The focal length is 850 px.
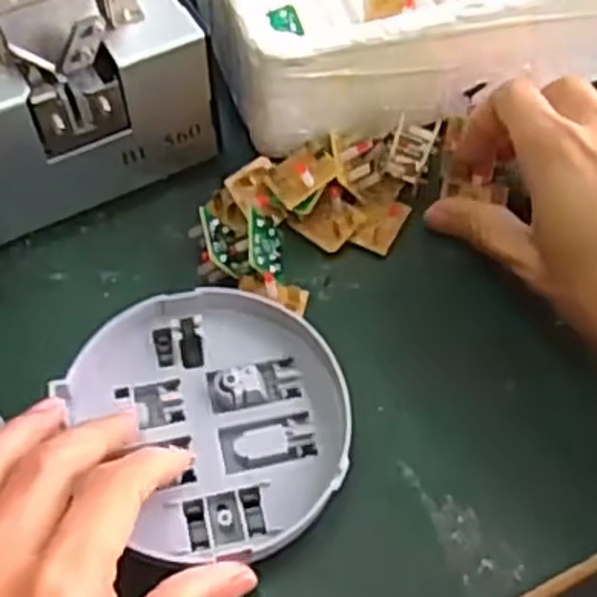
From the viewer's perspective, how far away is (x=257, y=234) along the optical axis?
1.197 ft

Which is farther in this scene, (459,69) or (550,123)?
(459,69)

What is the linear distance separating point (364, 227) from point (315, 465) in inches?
4.50

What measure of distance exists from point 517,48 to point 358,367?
164 mm

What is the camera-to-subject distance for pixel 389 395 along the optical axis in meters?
0.338

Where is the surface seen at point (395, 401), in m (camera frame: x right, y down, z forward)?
(0.038, 0.040, 0.337)

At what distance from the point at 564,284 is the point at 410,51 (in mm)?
118

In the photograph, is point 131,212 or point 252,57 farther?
point 131,212

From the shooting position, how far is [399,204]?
1.262 ft

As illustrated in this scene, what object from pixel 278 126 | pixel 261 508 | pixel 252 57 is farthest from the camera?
pixel 278 126

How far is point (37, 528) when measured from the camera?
0.244 meters

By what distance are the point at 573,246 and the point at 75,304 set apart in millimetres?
205

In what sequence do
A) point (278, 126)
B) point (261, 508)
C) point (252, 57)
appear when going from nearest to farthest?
point (261, 508), point (252, 57), point (278, 126)

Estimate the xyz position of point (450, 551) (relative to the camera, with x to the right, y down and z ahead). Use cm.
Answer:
(5.4, 9.0, 30.7)

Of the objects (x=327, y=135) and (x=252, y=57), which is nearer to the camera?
(x=252, y=57)

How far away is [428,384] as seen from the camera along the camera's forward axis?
341mm

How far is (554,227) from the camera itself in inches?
12.40

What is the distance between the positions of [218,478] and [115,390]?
0.053 meters

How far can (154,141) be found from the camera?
374mm

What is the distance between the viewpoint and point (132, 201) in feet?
1.297

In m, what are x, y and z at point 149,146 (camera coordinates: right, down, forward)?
(-0.066, -0.067, 0.374)

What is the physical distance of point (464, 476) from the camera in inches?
12.63

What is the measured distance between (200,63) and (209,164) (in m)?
0.062
